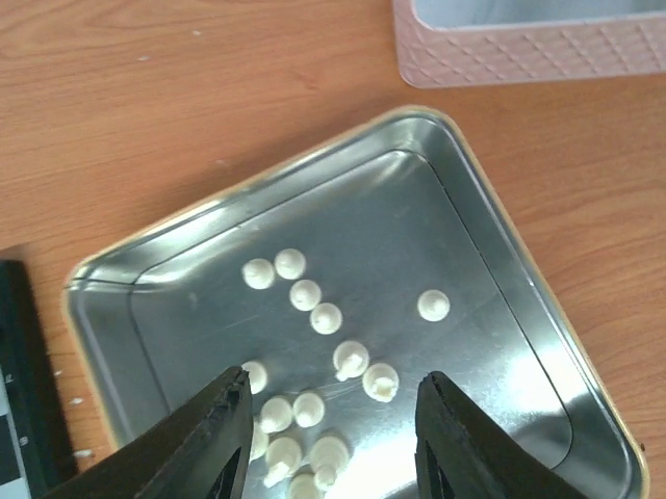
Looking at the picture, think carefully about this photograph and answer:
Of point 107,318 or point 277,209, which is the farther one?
point 277,209

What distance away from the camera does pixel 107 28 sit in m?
0.249

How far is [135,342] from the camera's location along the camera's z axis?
8.31 inches

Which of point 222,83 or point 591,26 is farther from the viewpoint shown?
point 222,83

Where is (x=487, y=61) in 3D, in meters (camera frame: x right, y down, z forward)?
(0.080, -0.096, 0.209)

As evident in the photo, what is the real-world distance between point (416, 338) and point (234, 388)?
14.2cm

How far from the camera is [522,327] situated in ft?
0.669

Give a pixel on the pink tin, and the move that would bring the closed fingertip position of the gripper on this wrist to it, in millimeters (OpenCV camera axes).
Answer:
(530,46), offset (95, -131, 101)

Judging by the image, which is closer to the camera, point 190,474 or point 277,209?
point 190,474

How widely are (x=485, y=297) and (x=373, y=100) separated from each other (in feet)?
0.415

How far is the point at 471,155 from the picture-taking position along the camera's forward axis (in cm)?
16.8

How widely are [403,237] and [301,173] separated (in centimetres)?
6.5

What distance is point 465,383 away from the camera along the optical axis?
8.02 inches

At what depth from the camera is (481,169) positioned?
0.167m

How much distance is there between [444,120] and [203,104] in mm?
144

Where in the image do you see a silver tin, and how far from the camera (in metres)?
(490,270), 0.210 metres

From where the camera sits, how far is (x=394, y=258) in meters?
0.215

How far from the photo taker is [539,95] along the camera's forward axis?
22.9 centimetres

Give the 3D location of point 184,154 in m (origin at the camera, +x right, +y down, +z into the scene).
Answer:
(-0.085, -0.054, 0.234)
